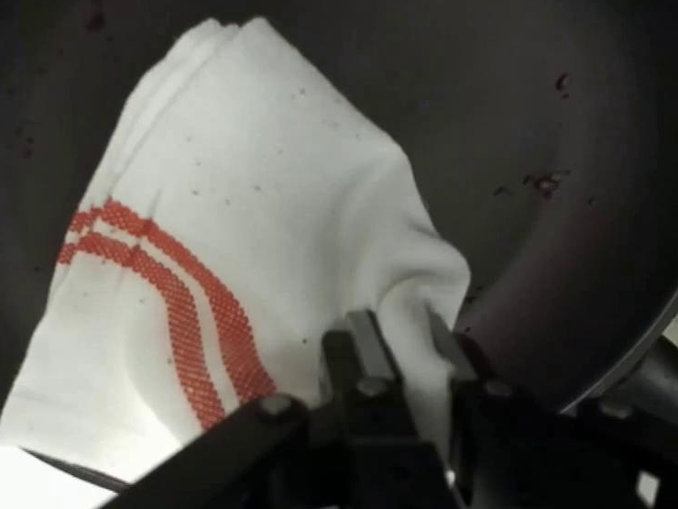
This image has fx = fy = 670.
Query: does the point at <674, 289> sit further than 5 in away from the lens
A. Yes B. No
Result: A. Yes
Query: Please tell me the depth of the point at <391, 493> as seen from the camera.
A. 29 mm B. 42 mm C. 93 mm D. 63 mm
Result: C. 93 mm
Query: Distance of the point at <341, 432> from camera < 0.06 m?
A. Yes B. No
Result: B. No
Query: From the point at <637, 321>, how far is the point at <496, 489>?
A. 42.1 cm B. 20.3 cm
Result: B. 20.3 cm
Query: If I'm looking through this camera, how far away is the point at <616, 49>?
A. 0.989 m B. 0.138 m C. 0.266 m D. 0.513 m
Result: C. 0.266 m
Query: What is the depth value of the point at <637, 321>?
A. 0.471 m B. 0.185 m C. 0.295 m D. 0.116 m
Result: C. 0.295 m
